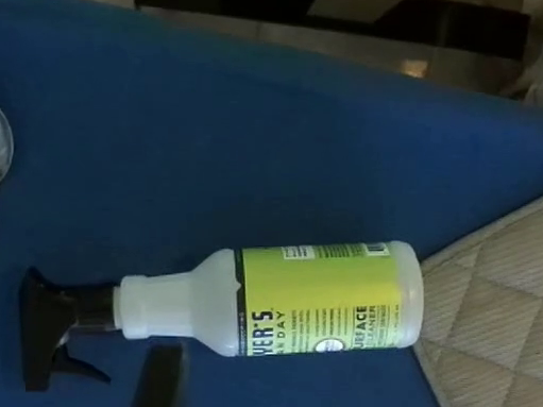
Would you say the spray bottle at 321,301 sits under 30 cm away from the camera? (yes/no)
No.
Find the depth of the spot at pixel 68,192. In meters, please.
0.510 m.
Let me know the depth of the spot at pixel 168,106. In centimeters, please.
51.5 cm.
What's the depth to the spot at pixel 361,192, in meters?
0.527 m.
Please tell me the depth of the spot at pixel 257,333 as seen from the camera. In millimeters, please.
462 mm.
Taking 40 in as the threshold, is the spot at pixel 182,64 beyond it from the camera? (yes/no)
No.
